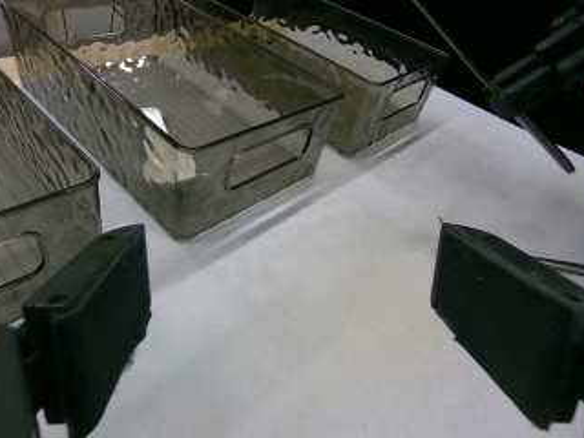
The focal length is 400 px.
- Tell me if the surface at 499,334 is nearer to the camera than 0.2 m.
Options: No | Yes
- Yes
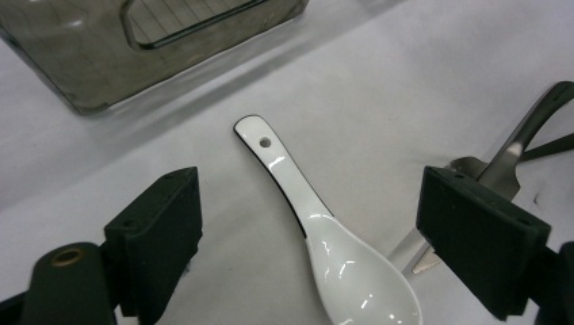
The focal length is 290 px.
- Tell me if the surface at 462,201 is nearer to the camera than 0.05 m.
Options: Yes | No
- No
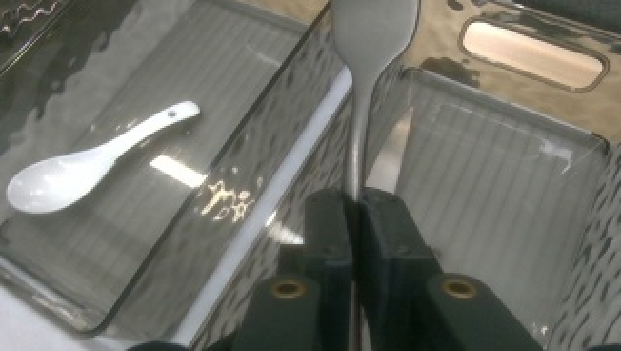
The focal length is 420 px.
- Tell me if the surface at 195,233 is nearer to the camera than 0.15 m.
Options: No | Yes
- No
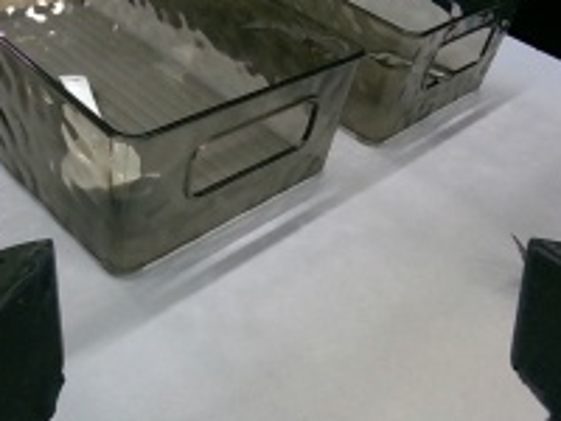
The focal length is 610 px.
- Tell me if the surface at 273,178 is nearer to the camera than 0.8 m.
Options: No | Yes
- Yes
